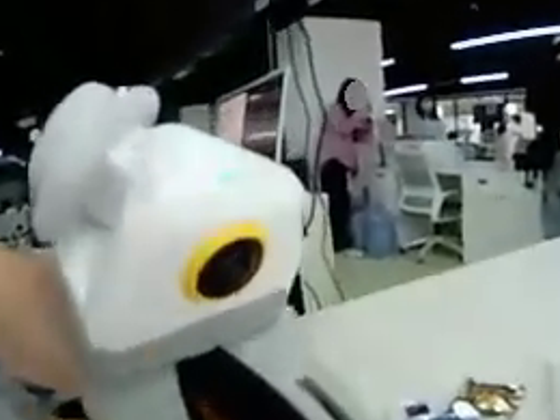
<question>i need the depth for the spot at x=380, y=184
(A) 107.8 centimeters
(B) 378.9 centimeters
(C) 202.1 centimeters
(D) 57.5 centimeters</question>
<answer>(B)</answer>
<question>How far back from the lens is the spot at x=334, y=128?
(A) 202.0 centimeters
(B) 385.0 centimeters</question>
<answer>(B)</answer>
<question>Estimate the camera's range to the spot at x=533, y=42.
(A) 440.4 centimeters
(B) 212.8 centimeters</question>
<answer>(A)</answer>
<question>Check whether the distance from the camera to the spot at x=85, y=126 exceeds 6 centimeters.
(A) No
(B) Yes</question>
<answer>(B)</answer>
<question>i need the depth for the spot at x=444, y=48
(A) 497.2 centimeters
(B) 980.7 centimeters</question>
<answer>(A)</answer>
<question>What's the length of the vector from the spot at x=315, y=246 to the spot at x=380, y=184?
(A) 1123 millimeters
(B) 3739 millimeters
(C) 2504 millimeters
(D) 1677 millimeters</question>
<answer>(D)</answer>
